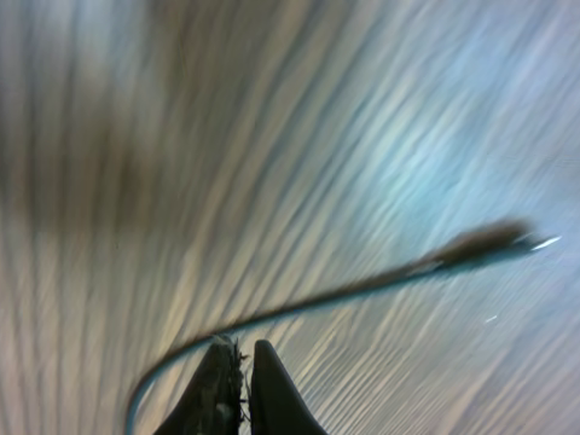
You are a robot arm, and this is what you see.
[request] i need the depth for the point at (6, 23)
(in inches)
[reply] That's 3.6 inches.
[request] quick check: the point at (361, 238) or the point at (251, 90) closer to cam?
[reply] I'd say the point at (251, 90).
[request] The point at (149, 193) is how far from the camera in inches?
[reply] 4.8 inches from the camera.
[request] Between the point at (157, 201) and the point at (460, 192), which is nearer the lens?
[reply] It's the point at (157, 201).
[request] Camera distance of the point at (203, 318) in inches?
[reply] Roughly 6.1 inches.
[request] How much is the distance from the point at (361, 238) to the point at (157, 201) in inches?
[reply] Looks like 3.0 inches.
